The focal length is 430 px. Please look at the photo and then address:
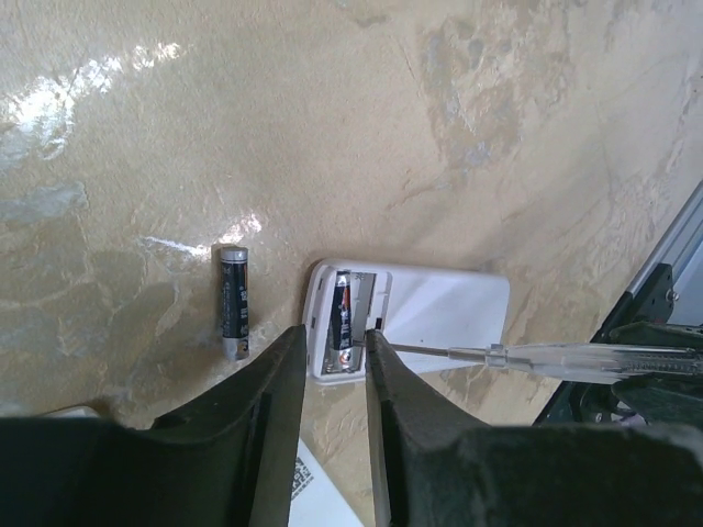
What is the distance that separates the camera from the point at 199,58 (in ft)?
0.47

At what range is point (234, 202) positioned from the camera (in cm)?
15.9

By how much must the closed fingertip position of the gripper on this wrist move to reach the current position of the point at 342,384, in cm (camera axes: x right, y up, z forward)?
(0.0, -3.3, 6.0)

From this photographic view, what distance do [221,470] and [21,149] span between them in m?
0.12

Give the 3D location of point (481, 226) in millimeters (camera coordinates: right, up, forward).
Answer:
(73, 24, 253)

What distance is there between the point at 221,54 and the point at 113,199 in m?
0.06

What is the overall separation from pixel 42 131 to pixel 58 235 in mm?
30

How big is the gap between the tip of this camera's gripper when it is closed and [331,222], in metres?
0.06

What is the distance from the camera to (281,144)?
16.6cm

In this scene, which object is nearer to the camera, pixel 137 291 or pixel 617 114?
pixel 137 291

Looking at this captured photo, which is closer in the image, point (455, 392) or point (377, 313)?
point (377, 313)

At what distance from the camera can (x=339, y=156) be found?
0.601 feet

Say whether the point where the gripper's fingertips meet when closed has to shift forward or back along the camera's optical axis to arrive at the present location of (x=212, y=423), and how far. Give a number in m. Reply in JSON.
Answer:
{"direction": "back", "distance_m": 0.077}

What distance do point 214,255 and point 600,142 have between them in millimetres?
306

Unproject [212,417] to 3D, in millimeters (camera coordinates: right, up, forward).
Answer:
(-25, -26, 74)

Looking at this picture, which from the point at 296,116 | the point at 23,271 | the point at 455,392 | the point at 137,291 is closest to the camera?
the point at 23,271

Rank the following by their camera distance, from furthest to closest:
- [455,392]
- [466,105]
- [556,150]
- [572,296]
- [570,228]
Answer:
[572,296] > [570,228] > [556,150] > [455,392] > [466,105]

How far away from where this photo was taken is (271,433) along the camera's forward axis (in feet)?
0.28

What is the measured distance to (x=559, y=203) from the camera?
30.5 centimetres

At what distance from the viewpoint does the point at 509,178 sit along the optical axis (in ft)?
0.86

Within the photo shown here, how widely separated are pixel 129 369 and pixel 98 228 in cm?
4.9

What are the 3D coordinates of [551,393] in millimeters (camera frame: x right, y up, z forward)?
(160, -105, 353)

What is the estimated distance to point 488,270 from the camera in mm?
265

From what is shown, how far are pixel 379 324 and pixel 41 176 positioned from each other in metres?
0.14

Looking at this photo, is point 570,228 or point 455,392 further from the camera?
point 570,228

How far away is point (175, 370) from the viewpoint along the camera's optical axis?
156 millimetres

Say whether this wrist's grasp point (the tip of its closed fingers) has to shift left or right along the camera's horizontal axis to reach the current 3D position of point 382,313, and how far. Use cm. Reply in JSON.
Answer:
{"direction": "right", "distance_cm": 1.9}
